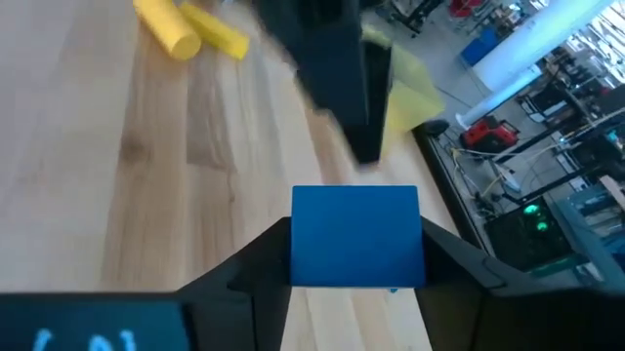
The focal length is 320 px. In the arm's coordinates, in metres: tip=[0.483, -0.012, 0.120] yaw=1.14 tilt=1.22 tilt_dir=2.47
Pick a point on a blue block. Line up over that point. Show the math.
Blue block: pixel (356, 237)
Spot straight below the gripper: (346, 231)
Error right in the picture ≈ -0.008 m, ignoring height (the point only appears right of the landing spot because of the viewpoint)
Error up in the picture ≈ -0.014 m
Picture right, in the arm's axes = (cos(yaw), sin(yaw)) = (cos(1.14), sin(1.14)) = (0.418, 0.909)
Picture up, in the arm's axes = (-sin(yaw), cos(yaw)) = (-0.909, 0.418)
Move = error right × picture right + error up × picture up = -0.008 × (0.418, 0.909) + (-0.014) × (-0.909, 0.418) = (0.009, -0.013) m
Target = tip + move = (0.483, -0.012) + (0.009, -0.013) = (0.492, -0.025) m
Distance to move = √(0.009² + (-0.013)²) = 0.016 m
Lined up to begin with (within 0.02 m)? 0.016 < 0.02, so yes
